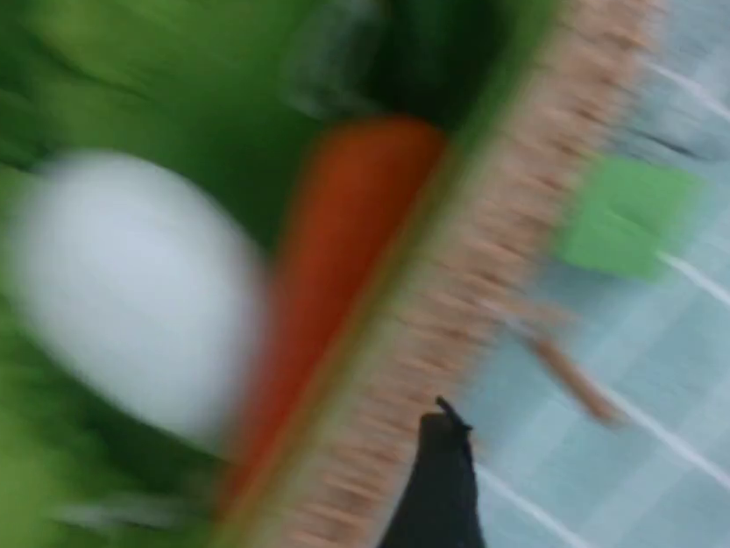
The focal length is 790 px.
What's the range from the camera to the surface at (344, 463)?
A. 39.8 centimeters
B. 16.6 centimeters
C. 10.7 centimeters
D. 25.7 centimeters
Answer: B
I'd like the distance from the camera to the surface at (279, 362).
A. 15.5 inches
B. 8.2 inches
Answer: B
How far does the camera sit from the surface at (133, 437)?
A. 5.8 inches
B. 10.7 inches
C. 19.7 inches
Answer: B
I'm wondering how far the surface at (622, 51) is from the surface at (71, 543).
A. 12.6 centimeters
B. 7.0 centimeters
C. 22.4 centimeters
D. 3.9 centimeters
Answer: C
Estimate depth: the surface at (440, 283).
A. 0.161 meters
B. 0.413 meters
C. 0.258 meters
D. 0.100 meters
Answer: A
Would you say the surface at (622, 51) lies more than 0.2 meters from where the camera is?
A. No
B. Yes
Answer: A
